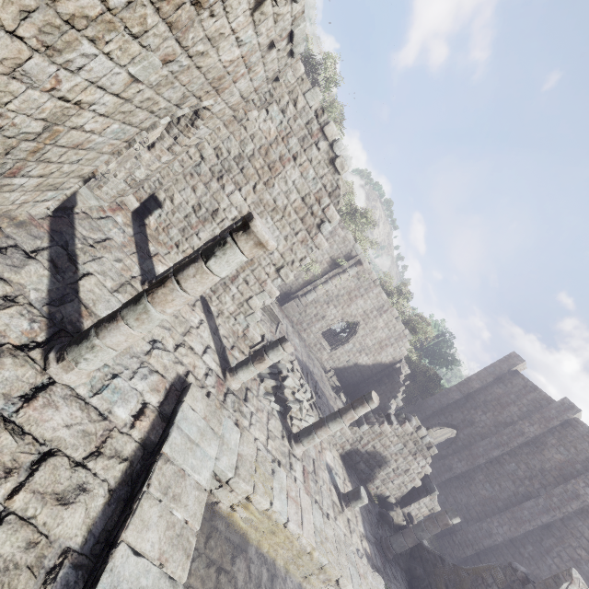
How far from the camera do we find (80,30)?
312cm

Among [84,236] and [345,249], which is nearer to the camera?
[84,236]

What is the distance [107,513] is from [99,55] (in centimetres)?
598

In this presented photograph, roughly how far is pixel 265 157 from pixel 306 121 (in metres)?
1.68

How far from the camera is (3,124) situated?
141 inches

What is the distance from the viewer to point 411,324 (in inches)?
1008

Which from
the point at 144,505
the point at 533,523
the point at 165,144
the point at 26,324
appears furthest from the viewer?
the point at 533,523

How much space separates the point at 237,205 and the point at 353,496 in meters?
11.4

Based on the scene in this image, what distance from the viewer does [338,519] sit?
400 inches

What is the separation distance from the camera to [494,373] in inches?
1028

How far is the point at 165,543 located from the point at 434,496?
15610 millimetres

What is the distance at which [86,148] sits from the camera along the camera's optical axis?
5355mm

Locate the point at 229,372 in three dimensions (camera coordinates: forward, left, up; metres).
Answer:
(8.91, 1.96, -2.35)

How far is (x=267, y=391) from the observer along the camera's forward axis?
1089 cm

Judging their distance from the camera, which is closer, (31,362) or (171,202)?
(31,362)

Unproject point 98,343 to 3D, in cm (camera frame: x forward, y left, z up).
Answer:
(442, 294, -74)

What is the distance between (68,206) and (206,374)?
5313mm

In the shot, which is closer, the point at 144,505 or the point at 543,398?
the point at 144,505

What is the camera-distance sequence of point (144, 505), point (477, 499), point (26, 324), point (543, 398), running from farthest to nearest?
point (543, 398), point (477, 499), point (26, 324), point (144, 505)

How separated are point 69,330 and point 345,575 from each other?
9.14 m

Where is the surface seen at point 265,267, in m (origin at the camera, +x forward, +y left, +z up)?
(10.79, 1.06, 0.99)

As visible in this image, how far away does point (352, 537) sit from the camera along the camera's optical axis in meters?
10.4

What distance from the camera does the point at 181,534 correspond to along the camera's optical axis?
178 inches
